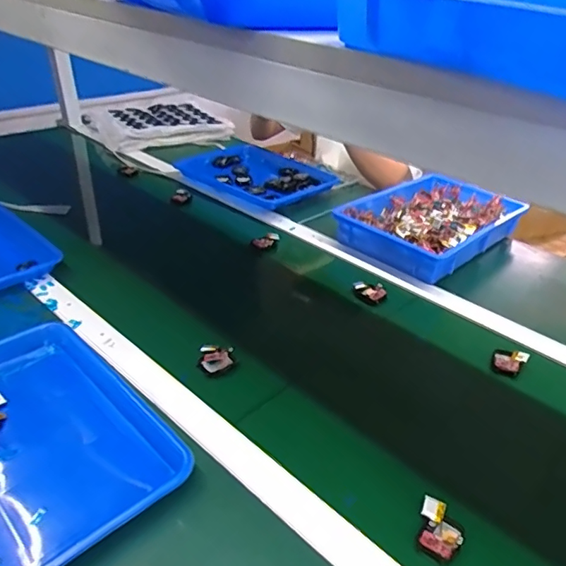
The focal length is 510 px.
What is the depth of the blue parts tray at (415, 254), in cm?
102.1
